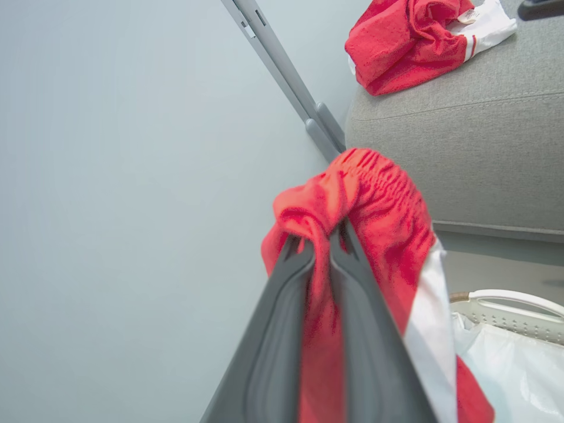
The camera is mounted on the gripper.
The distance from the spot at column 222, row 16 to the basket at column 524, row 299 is 67.0 cm.
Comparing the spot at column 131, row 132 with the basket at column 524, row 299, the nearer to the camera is the basket at column 524, row 299.
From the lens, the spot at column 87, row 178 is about 42.7 cm away.
